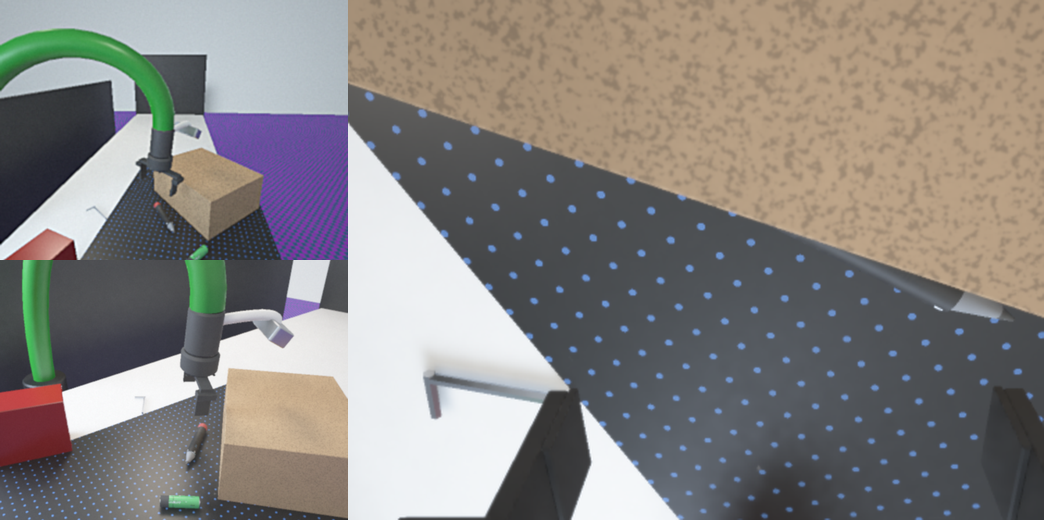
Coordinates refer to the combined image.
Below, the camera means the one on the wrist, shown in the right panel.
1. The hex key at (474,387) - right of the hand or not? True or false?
False
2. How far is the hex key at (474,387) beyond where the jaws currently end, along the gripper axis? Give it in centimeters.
9.6cm
